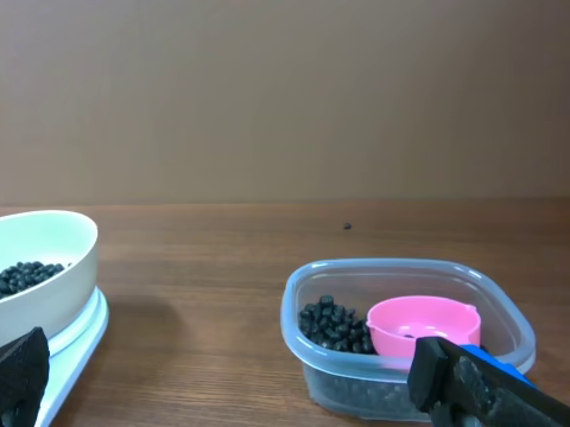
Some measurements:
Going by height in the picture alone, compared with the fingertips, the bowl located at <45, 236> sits higher.
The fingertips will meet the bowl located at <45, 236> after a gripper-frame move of 8.0 in to the left, 4.7 in down and 11.2 in forward.
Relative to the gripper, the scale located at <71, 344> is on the left.
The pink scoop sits 10.0 in from the gripper's fingertips.
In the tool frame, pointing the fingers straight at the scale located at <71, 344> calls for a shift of 5.6 in to the left and 6.7 in down.
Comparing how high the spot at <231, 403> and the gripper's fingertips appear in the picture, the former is lower.
